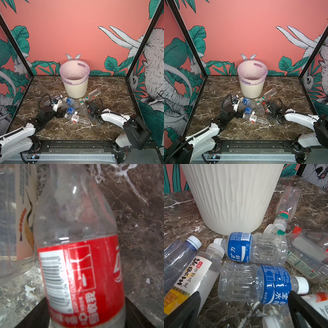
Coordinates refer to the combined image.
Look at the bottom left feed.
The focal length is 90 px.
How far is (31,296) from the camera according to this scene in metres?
0.111

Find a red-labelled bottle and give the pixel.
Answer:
[82,277]

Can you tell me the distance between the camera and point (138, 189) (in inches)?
4.33

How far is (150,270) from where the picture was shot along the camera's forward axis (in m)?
0.117

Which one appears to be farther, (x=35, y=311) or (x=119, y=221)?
(x=119, y=221)

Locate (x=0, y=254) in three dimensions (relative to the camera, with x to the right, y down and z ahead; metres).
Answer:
(-0.089, 0.008, 0.106)

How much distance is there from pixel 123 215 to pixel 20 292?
14.6 cm

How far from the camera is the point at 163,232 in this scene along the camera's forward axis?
0.115 meters

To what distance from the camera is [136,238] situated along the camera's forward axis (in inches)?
4.48

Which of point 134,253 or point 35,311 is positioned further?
point 134,253

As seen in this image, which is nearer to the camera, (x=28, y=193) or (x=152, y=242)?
(x=28, y=193)

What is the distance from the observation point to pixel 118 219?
0.364ft

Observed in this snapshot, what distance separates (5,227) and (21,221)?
0.053m

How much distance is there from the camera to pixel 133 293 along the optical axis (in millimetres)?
118

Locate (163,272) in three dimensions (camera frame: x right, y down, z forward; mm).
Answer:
(106, 32, 119)

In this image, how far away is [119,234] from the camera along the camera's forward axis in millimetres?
112

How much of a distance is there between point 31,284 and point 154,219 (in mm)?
164

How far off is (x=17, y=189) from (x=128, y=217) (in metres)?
0.109
